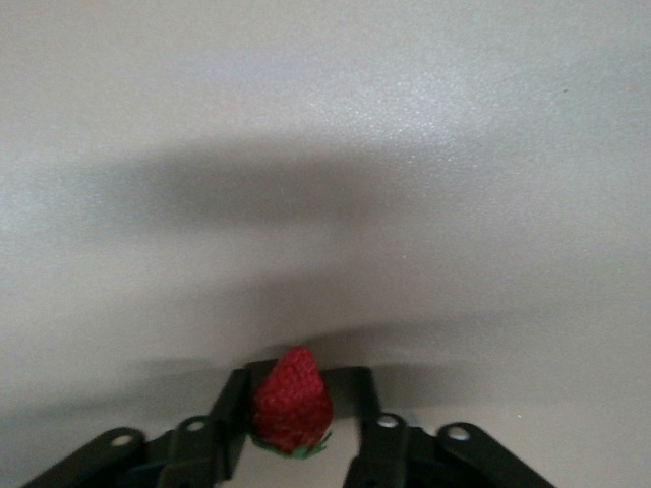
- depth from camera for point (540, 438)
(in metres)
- 0.151 m
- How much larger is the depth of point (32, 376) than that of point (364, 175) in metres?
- 0.023 m
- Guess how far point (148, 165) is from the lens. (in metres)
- 0.133 m
